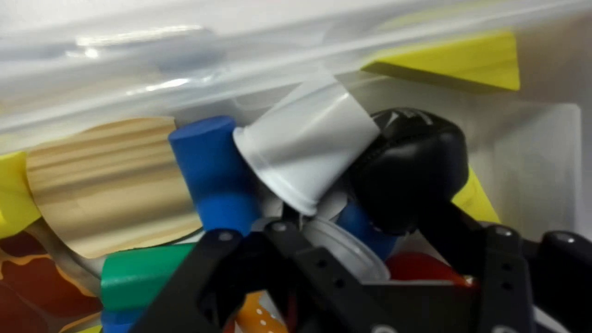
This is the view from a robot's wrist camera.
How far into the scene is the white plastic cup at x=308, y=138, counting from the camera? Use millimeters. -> ~132 millimeters.
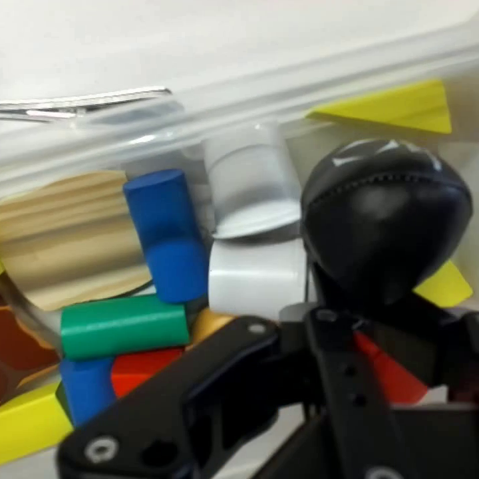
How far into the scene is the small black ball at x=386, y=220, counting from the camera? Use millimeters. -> ~128 millimeters.
